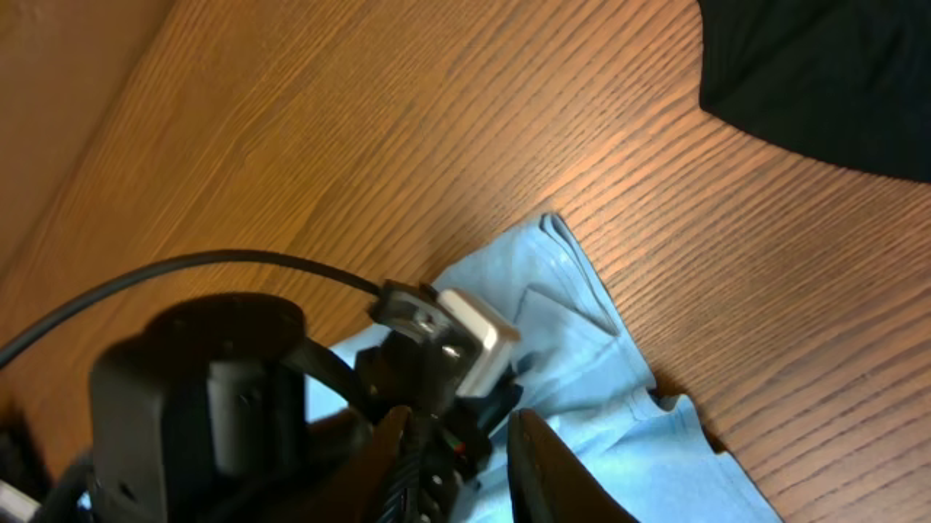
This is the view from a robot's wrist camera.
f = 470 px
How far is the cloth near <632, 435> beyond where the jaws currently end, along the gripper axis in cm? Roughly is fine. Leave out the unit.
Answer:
16
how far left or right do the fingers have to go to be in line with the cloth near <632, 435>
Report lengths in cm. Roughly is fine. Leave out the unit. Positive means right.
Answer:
11
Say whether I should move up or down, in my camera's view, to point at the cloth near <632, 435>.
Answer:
down
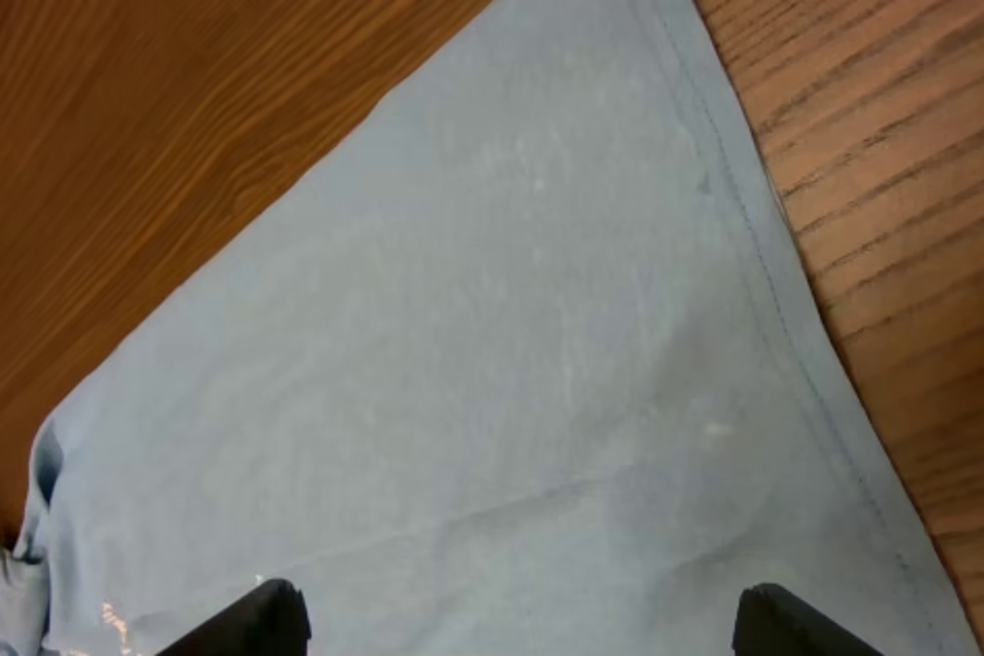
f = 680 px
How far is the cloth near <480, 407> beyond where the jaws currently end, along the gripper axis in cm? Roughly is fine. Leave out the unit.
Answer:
14
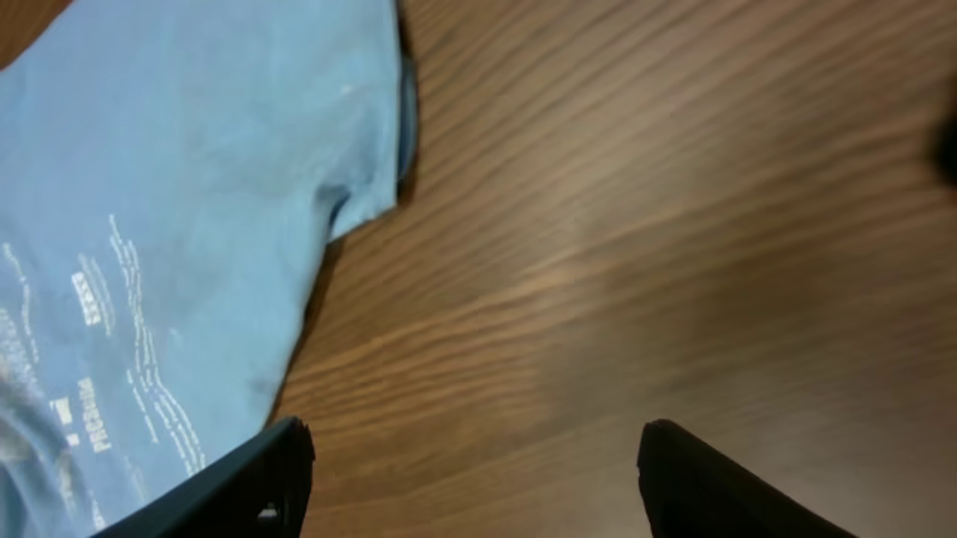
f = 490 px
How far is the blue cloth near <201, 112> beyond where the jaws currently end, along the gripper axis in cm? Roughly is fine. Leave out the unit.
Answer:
24
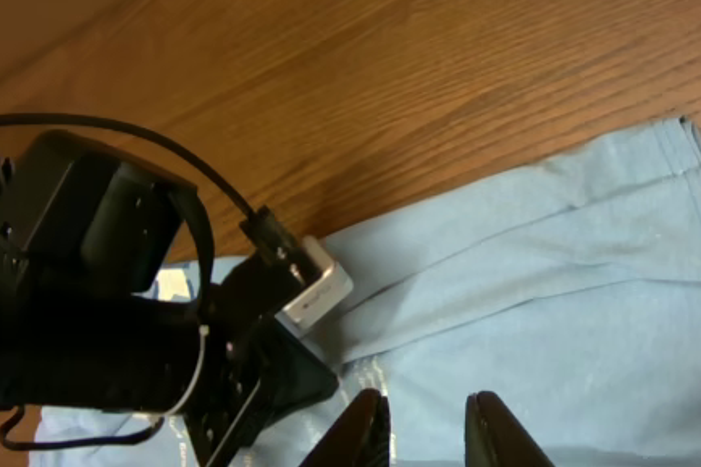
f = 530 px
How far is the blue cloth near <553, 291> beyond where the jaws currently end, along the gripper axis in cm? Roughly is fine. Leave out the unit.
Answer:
21
